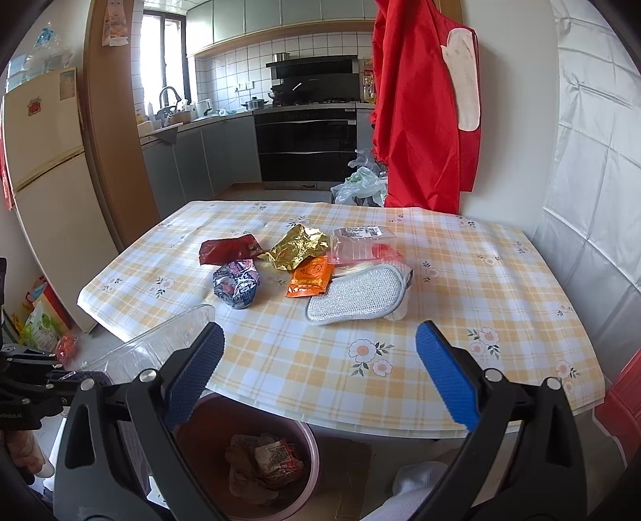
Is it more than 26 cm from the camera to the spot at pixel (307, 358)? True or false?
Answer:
True.
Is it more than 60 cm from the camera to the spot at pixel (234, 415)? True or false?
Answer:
False.
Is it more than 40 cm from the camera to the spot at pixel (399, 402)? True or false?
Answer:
False.
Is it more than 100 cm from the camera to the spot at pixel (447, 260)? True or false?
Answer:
False.
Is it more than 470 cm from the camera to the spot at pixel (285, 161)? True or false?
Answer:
False.
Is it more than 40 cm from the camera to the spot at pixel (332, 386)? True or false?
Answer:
False.
